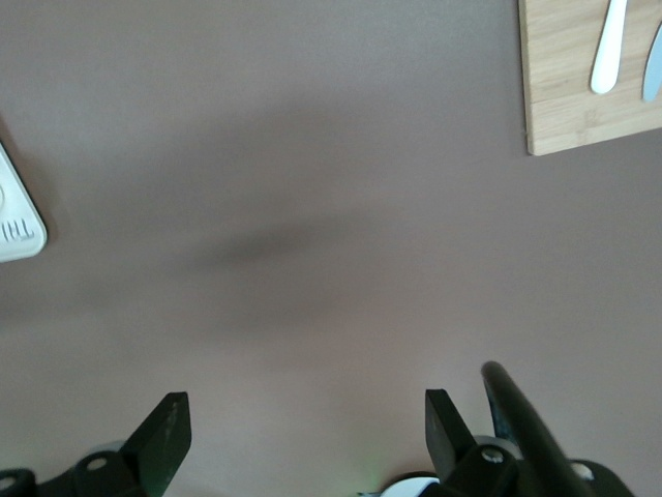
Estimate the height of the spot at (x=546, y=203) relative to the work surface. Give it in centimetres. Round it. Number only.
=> 0
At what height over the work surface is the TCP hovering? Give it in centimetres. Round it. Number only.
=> 32
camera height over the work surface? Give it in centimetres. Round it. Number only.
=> 44
